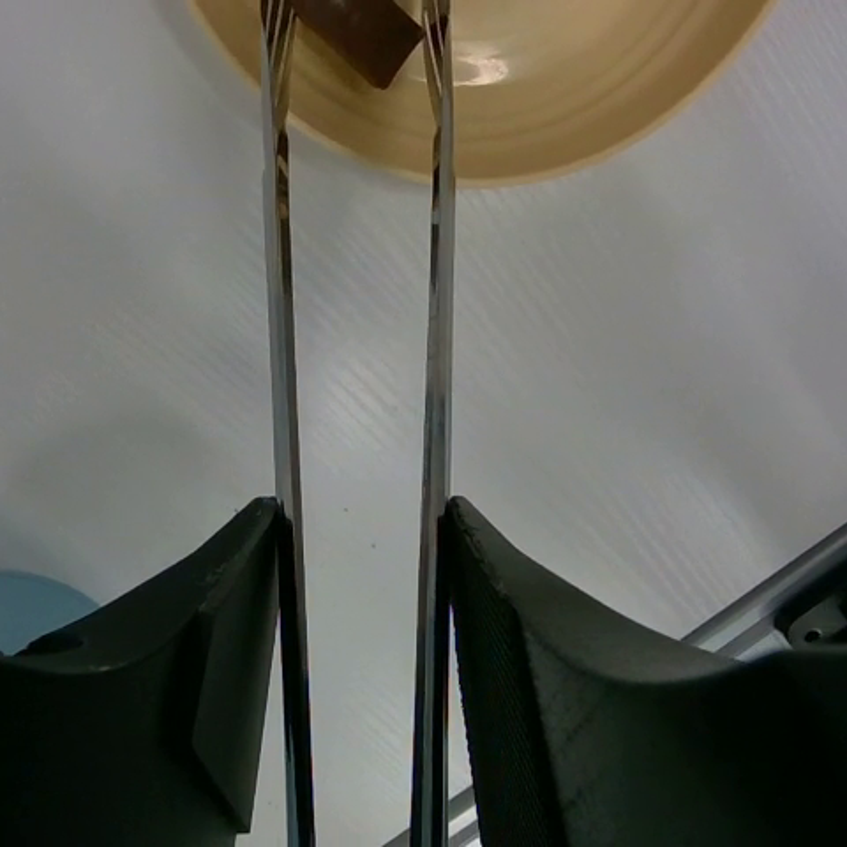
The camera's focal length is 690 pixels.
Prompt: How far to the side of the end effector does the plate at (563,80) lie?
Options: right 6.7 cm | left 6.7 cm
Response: right 6.7 cm

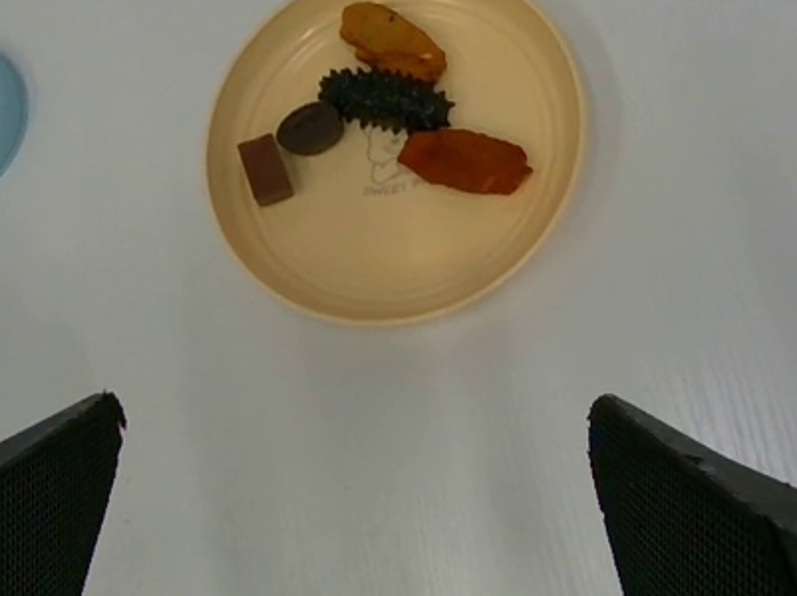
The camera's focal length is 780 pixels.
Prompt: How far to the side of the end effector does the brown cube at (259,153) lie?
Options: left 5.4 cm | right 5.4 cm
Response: left 5.4 cm

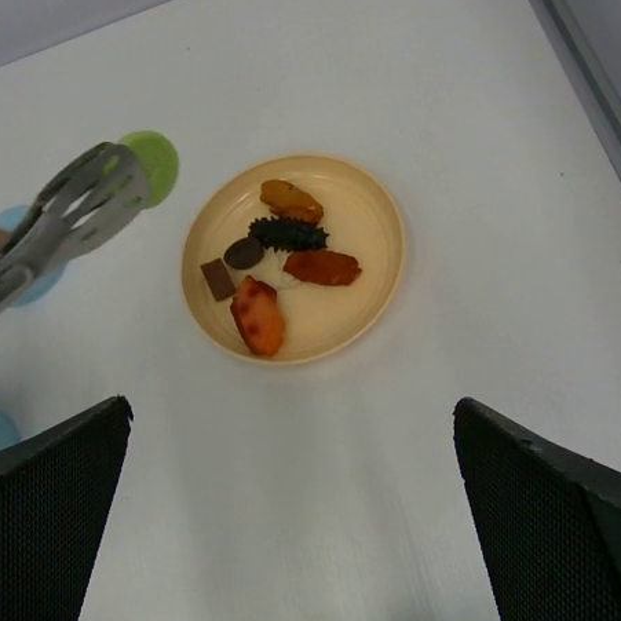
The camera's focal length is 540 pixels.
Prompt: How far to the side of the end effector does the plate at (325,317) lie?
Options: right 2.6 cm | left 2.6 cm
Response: right 2.6 cm

